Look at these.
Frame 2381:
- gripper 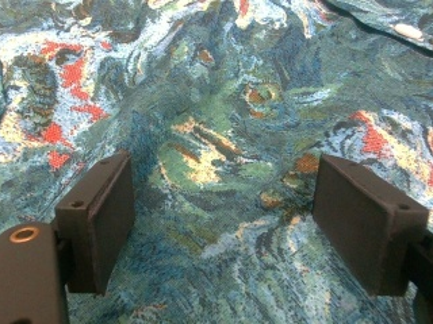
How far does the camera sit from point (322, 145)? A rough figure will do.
0.12 m.
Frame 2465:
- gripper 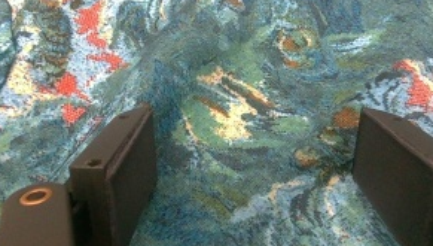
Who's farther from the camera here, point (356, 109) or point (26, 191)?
Point (356, 109).
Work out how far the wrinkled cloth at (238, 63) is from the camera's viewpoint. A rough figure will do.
0.13 m.
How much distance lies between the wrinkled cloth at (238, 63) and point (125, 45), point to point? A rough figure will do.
0.05 m.
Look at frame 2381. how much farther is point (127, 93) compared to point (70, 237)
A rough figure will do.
0.07 m.
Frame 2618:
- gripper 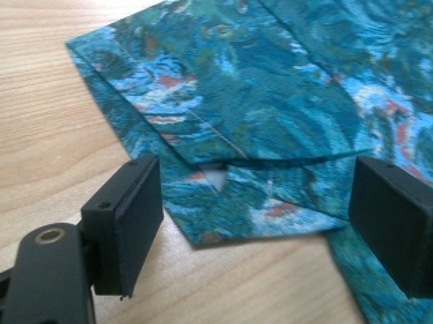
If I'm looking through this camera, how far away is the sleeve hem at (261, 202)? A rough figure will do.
0.12 m.
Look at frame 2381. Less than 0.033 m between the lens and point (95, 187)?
No.
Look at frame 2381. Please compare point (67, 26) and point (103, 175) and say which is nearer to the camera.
Point (103, 175).
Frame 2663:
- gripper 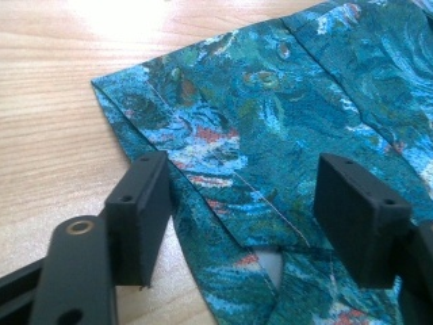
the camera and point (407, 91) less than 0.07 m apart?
No.
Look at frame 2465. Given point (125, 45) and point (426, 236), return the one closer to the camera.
Point (426, 236).
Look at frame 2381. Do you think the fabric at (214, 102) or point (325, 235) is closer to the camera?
Point (325, 235).
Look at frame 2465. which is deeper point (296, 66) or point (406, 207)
Point (296, 66).
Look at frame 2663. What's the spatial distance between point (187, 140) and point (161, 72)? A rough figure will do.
0.04 m.
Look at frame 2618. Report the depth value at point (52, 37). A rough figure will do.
0.15 m.
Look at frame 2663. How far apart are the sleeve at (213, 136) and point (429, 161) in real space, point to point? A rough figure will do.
0.10 m.
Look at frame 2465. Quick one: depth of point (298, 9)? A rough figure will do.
0.14 m.
